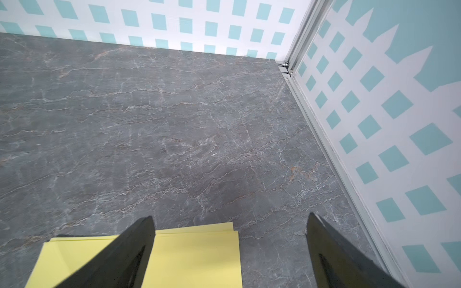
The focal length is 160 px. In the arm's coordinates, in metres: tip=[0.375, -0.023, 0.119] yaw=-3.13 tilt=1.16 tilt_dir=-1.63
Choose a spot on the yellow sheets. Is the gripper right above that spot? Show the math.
Yellow sheets: at (194, 256)
Spot straight below the gripper: (211, 254)
Error right in the image ~ -0.018 m
Error up in the image ~ -0.003 m
Image right, in the arm's axes = (cos(yaw), sin(yaw)) = (cos(-3.13), sin(-3.13)) = (-1.000, -0.012)
Image up, in the arm's axes = (-sin(yaw), cos(yaw)) = (0.012, -1.000)
Move = error right * image right + error up * image up = -0.018 * (-1.000, -0.012) + (-0.003) * (0.012, -1.000) = (0.018, 0.003) m
New position = tip + move = (0.375, -0.023) + (0.018, 0.003) = (0.393, -0.020) m
Length of the move = sqrt(0.018**2 + 0.003**2) = 0.018 m
Lined up (within 0.02 m)? 0.018 < 0.02, so yes
